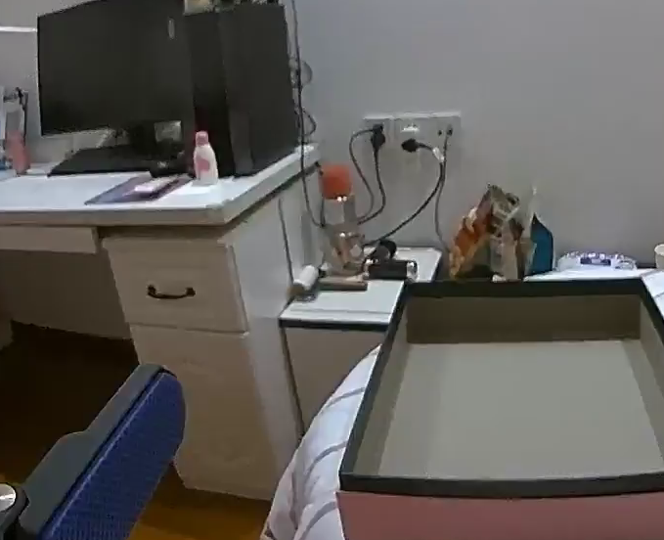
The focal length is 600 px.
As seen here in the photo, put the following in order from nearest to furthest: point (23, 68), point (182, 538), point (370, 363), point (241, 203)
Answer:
point (370, 363)
point (241, 203)
point (182, 538)
point (23, 68)

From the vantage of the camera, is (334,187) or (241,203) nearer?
(241,203)

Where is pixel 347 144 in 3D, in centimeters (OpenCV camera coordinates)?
(3.7, -31.6, 150.2)

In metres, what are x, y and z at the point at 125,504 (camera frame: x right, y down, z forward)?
(-0.036, 0.040, 0.093)

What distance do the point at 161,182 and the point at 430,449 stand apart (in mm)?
1021

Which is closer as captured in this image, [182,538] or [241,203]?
[241,203]

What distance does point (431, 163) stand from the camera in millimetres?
1451

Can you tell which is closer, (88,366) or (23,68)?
(23,68)

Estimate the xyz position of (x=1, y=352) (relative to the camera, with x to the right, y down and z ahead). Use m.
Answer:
(-1.344, 0.365, 2.169)

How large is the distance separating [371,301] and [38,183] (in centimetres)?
93.5

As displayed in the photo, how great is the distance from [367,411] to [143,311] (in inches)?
36.02

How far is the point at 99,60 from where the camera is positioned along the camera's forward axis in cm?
145.8

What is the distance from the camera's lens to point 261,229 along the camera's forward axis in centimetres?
123.2

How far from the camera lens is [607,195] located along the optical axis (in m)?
1.338

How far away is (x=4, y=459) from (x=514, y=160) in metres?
1.649

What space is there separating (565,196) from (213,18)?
91.2 cm

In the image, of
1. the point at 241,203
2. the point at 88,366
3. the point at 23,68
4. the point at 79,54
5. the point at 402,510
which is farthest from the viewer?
the point at 88,366

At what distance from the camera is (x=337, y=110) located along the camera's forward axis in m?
1.483

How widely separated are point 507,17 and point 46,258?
176.7 centimetres

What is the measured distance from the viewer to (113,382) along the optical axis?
1.935 metres

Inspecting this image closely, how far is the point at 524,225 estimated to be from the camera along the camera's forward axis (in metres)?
1.306

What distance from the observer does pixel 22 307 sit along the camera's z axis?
222.6 cm

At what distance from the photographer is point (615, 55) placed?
1.211 metres
